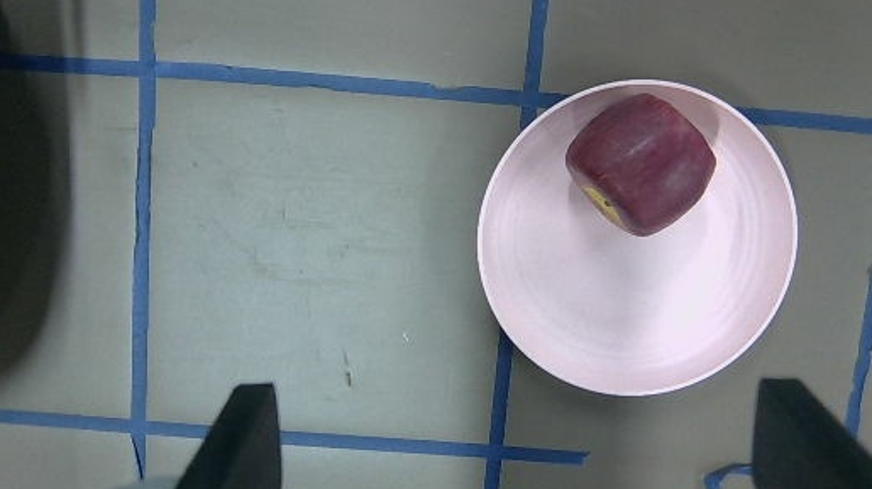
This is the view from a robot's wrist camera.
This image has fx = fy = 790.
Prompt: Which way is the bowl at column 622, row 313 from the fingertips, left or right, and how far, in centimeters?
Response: right by 8.8 centimeters

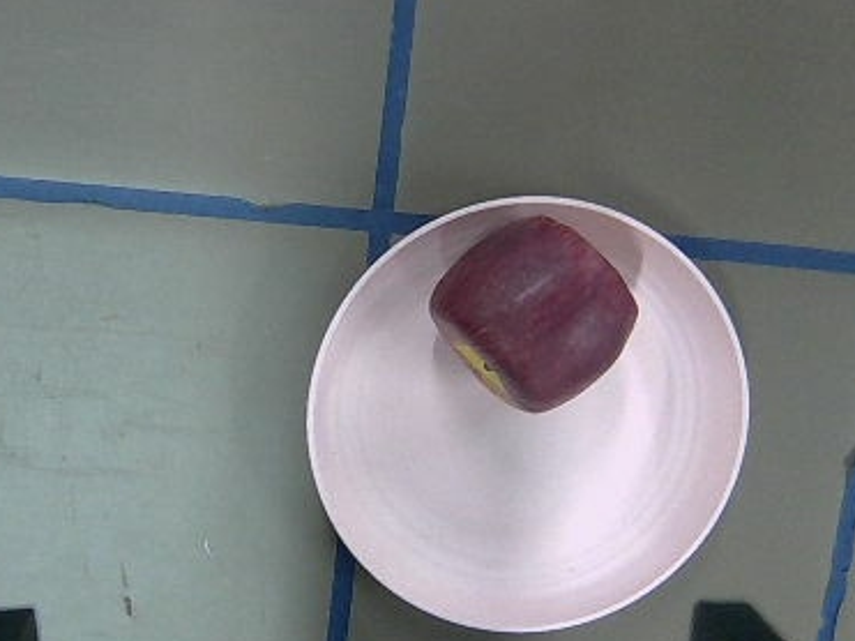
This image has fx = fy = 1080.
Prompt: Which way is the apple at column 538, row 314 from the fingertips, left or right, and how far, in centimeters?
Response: right by 8.2 centimeters

